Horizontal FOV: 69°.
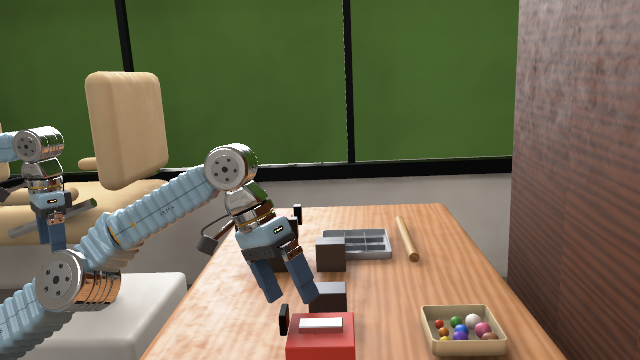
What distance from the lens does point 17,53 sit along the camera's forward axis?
2900 millimetres

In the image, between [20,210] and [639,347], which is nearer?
[639,347]

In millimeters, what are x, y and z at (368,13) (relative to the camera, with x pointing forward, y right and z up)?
(2755, 287, 986)

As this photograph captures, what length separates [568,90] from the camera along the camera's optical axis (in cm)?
100.8

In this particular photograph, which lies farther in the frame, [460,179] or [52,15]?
[52,15]

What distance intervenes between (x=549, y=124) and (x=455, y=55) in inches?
71.14

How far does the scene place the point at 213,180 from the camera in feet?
2.294

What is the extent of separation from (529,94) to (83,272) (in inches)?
43.50

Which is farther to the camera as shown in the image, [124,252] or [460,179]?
[460,179]

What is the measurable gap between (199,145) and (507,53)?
6.472ft

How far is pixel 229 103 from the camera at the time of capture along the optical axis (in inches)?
114.53

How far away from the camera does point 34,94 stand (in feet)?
9.684

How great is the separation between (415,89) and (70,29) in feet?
7.040

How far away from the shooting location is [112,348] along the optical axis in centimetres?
161.8

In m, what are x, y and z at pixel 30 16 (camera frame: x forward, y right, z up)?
(2.846, -1.772, 1.001)

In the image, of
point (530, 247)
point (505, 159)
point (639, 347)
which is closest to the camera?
point (639, 347)

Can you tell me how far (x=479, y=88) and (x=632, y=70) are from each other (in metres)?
2.172

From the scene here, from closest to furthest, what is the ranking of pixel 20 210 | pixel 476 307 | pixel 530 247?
pixel 476 307 < pixel 530 247 < pixel 20 210

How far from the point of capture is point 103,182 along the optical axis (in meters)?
1.554

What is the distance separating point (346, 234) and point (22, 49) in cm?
266.4

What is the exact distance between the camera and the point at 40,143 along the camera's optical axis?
0.946m

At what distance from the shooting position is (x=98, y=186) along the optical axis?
192.0 cm

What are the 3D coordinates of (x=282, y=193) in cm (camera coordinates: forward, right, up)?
(265.9, -21.4, -7.7)
